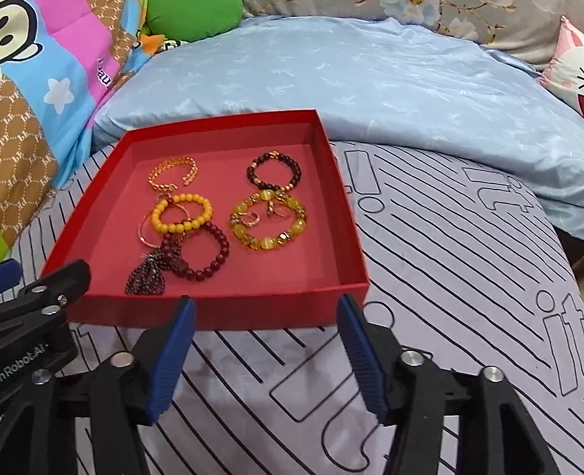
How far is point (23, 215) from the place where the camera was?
0.889 ft

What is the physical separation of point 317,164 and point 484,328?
23.4 cm

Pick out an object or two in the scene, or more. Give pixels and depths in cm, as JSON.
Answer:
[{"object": "dark tassel", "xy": [148, 275], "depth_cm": 21.9}, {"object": "shallow red box", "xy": [217, 313], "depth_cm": 17.4}, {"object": "blue pillow", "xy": [359, 71], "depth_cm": 46.0}]

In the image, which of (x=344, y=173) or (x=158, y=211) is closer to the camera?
(x=158, y=211)

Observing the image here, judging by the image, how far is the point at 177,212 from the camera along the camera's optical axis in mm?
276

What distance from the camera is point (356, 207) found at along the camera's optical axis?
274 millimetres

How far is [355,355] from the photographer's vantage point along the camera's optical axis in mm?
92

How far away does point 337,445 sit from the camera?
14.3 cm

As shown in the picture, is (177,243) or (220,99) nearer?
(177,243)

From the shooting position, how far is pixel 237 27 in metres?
0.81

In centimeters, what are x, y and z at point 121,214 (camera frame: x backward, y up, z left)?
(-27.6, 2.4, 18.1)

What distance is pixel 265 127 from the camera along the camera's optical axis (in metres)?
0.33

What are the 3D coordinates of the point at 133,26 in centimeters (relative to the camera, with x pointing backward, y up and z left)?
(-49.4, 51.0, 37.0)

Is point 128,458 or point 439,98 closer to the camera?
point 128,458

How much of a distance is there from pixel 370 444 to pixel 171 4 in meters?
1.08

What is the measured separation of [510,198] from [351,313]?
32.3 cm

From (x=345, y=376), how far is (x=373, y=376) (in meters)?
0.11

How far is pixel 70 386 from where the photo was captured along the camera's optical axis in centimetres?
5.8
